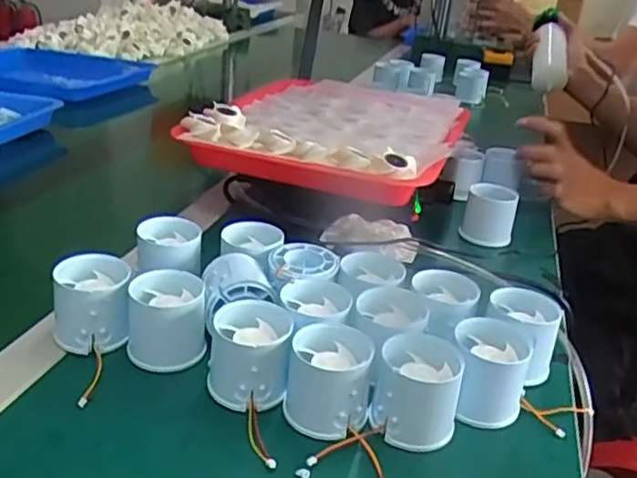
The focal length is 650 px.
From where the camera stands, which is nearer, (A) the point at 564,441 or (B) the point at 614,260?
(A) the point at 564,441

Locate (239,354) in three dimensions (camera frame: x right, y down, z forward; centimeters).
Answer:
(-4.9, 7.1, 40.0)

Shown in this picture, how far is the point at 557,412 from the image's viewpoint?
438mm

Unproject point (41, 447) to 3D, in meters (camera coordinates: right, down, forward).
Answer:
(-0.158, 0.118, 0.369)

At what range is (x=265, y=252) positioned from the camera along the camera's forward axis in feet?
1.699

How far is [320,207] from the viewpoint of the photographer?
670 millimetres

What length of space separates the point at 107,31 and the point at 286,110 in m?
0.757

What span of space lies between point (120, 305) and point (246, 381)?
103mm

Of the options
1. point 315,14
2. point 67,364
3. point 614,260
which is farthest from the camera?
point 315,14

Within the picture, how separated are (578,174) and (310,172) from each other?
32.0cm

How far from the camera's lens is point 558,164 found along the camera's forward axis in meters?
0.701

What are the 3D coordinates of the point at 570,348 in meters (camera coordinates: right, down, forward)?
(0.195, 0.085, 0.501)

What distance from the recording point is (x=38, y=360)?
0.451m

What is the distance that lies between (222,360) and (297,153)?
25.0cm

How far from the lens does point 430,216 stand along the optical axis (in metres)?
0.678

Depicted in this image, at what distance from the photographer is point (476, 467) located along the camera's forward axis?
1.289 feet

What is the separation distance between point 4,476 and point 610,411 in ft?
2.311

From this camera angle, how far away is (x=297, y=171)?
579 mm

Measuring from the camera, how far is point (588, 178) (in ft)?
2.322

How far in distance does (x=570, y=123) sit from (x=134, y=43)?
34.55 inches

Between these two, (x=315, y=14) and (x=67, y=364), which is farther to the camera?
(x=315, y=14)

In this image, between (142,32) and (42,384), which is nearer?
(42,384)

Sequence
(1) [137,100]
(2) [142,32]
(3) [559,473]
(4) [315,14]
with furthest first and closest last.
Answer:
(2) [142,32], (1) [137,100], (4) [315,14], (3) [559,473]
